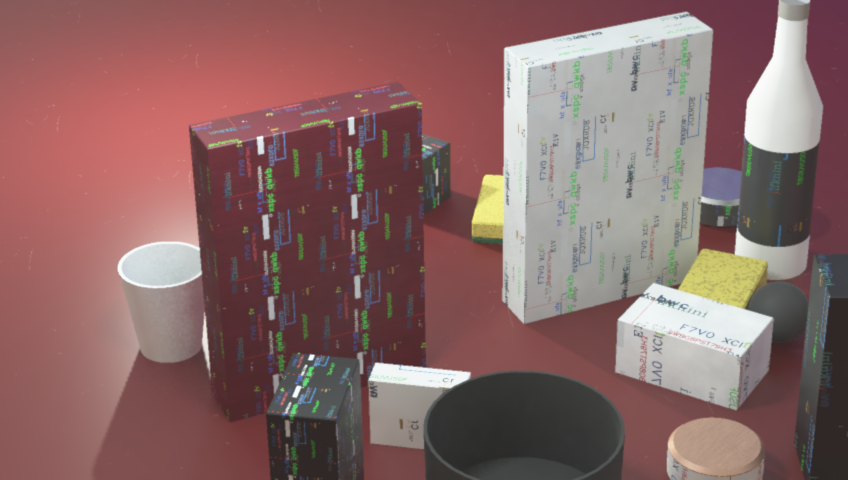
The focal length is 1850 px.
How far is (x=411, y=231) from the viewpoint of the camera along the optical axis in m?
1.72

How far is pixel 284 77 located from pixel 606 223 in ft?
2.22

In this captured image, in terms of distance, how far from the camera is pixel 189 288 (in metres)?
1.78

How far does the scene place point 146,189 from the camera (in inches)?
83.98

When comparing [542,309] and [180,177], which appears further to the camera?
[180,177]

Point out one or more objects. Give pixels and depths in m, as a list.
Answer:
- box (694,345): 1.728 m

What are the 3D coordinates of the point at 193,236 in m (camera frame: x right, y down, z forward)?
(-0.254, -0.004, 2.037)

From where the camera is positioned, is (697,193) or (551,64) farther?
(697,193)

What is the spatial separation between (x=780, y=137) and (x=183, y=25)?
99.3 cm

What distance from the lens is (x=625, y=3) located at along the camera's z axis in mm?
2589

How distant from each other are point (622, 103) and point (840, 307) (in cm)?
35.6

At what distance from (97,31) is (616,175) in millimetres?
972

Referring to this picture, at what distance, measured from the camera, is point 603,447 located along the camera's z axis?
1.61 meters

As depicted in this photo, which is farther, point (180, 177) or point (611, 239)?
point (180, 177)

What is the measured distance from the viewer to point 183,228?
2053mm

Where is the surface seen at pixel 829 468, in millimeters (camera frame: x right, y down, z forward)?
(355, 200, 1616)

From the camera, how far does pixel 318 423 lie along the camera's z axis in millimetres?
1456

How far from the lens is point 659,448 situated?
5.534 ft
